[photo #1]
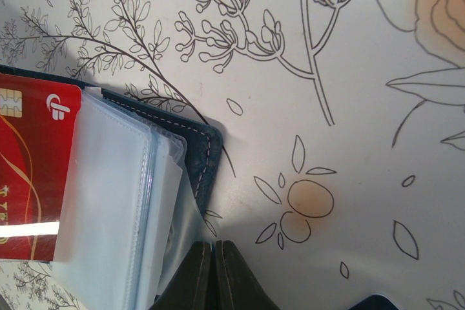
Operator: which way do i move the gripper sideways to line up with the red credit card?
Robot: left
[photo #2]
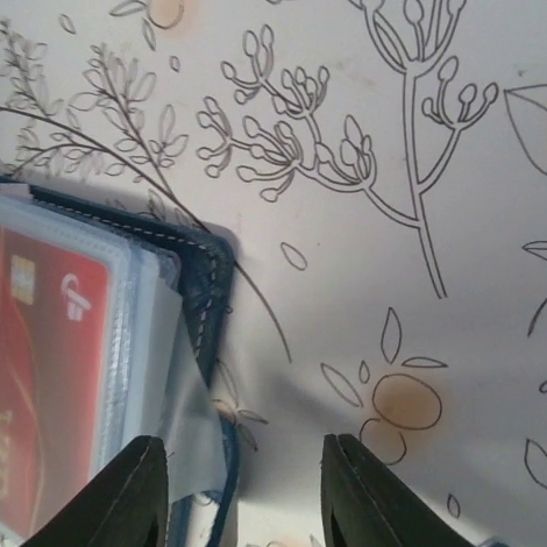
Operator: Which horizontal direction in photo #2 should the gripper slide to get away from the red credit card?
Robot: right
